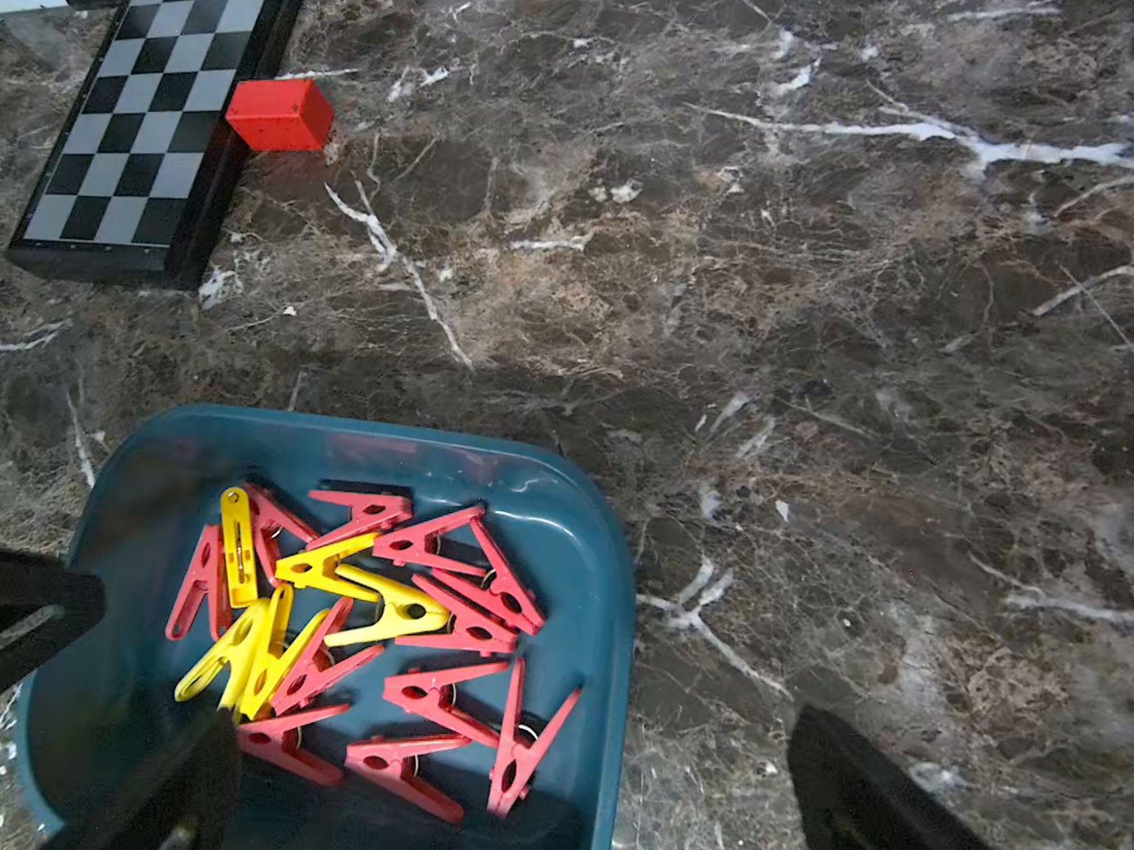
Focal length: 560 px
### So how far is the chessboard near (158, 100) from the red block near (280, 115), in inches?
4.1 inches

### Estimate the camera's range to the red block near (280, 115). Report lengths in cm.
I'd estimate 35.4 centimetres.

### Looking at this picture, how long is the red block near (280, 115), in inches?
It's 2.7 inches long.

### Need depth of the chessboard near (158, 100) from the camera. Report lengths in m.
Maybe 0.386 metres.

